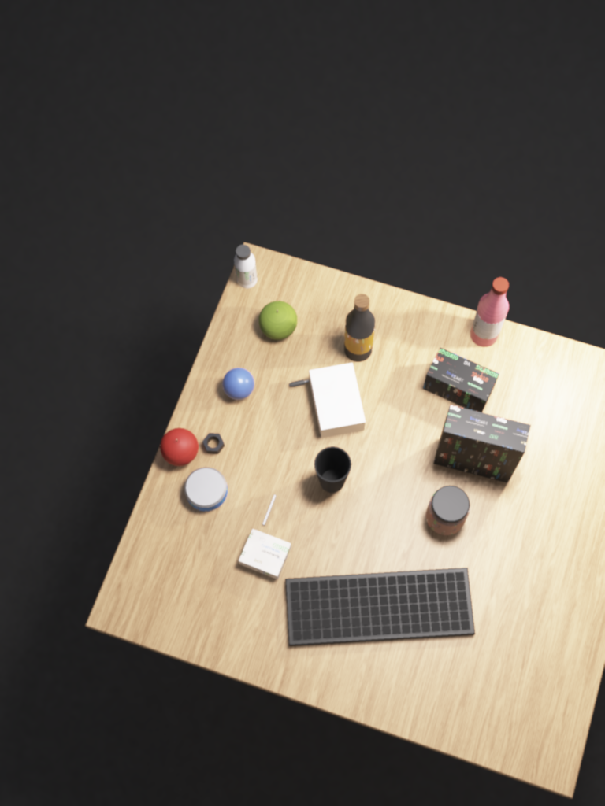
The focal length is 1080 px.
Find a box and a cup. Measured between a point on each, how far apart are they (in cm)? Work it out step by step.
Box: pixel (336, 400), depth ≈ 221.0 cm
Cup: pixel (332, 468), depth ≈ 220.1 cm
Offset in the image plane ≈ 14.0 cm
Depth offset = 221.0 - 220.1 = 0.9 cm
Distance = √(offset in the image plane² + depth offset²) = √(14.0² + 0.9²) = 14.0 cm
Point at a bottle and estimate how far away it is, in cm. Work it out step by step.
Position in the image: (359, 330)
Edge pixels: (345, 327), (374, 328)
Span in pixels = √((374 - 345)² + (328 - 327)²) = 29 px
Actual span ≈ 5.8 cm
Distance = focal length · actual span / span in pixels = 1080 · 5.8 / 29 = 216.0 cm
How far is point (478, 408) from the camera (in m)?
2.223
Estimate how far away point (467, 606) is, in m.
2.088
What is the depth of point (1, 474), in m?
3.071
